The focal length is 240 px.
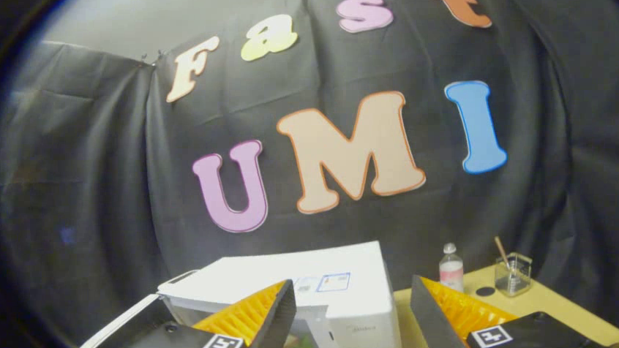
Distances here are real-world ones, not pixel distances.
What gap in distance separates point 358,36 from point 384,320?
79.4cm

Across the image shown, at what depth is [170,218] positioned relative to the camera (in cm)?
80.6

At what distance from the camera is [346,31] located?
2.035 ft

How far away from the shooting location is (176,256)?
31.60 inches

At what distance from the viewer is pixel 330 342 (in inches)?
9.93

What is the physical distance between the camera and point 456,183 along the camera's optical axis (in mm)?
537

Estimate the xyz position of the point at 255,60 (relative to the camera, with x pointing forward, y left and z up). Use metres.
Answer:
(0.721, 0.205, 0.450)

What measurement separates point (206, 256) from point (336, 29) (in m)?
0.99

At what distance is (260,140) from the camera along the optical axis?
693 millimetres

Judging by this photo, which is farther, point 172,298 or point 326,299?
point 172,298

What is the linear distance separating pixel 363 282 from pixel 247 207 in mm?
500

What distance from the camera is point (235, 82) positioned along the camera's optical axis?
0.74 m

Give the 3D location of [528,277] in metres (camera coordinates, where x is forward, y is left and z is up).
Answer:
(0.320, -0.518, -0.287)

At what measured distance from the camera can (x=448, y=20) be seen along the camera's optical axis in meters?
0.52

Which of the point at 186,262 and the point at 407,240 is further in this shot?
the point at 186,262

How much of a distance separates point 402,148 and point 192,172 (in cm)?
70.1

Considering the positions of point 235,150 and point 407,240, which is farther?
point 235,150
